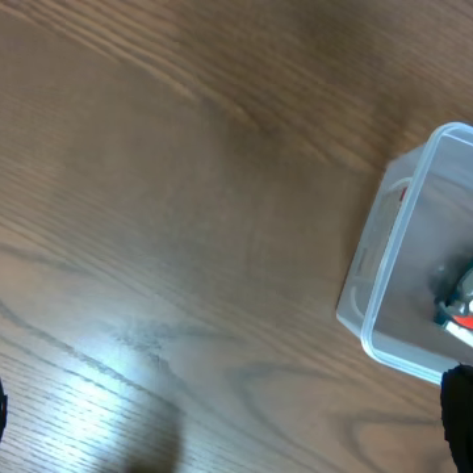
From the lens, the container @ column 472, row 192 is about 41.3 centimetres away.
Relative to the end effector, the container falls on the right.
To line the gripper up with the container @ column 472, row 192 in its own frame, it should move 22.9 centimetres to the right and 7.0 centimetres down.
